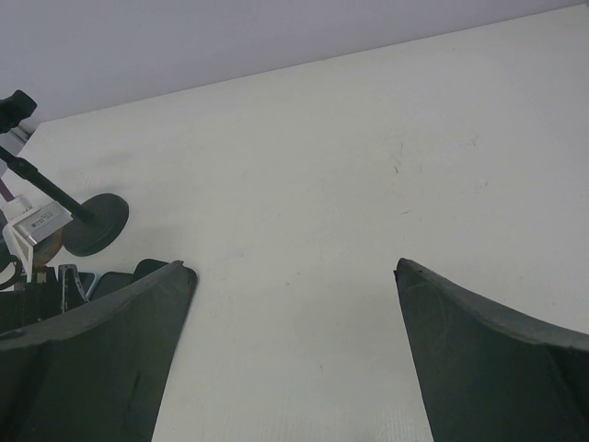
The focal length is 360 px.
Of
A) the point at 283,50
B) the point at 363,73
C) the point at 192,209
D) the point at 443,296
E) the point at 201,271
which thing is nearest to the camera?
the point at 443,296

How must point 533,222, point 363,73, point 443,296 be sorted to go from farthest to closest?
point 363,73
point 533,222
point 443,296

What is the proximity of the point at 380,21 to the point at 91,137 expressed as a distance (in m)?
0.605

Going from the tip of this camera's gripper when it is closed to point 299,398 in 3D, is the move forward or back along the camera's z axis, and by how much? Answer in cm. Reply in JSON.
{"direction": "forward", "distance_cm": 18.6}

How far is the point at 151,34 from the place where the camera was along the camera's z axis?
0.648m

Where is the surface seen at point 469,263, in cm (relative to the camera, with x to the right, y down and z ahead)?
(17.6, 3.8, 36.0)

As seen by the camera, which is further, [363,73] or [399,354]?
[363,73]

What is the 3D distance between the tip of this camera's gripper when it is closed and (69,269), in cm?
24.8

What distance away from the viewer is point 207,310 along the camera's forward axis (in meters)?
0.420

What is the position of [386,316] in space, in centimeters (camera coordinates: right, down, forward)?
(9.0, 8.9, 35.5)

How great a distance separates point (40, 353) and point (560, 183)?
464mm

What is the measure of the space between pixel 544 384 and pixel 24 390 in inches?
3.49

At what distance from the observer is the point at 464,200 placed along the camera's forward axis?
40.3 cm

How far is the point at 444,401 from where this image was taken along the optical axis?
0.334 ft

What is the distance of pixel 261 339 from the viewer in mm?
380

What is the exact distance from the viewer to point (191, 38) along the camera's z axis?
648 millimetres

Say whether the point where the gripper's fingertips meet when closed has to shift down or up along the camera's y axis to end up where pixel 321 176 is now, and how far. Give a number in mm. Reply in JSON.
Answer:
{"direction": "up", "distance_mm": 85}

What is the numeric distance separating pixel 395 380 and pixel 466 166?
0.863 ft

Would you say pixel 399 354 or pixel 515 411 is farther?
pixel 399 354

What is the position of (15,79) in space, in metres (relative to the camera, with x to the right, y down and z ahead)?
(-0.596, -0.311, 0.757)

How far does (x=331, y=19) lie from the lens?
1.973 feet

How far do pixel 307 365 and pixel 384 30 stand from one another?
0.554 m

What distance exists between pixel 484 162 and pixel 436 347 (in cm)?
38.2

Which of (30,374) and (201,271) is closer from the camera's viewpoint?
(30,374)

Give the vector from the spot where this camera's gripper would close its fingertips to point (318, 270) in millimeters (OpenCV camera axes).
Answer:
(28, 32, 257)

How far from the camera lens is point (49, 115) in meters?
0.837

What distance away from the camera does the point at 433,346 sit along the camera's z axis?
0.110 metres
